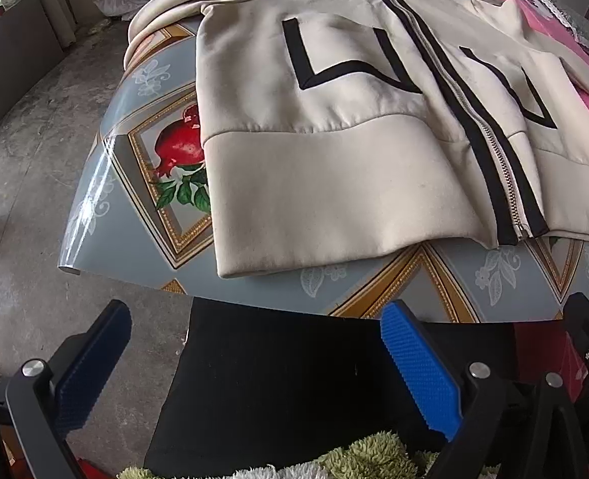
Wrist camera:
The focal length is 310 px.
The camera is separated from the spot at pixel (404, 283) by 163 mm.
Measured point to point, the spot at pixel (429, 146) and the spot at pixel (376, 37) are 172 mm apart.
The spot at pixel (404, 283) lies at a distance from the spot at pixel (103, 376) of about 148 mm.
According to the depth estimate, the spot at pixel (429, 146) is 162 mm from the camera.
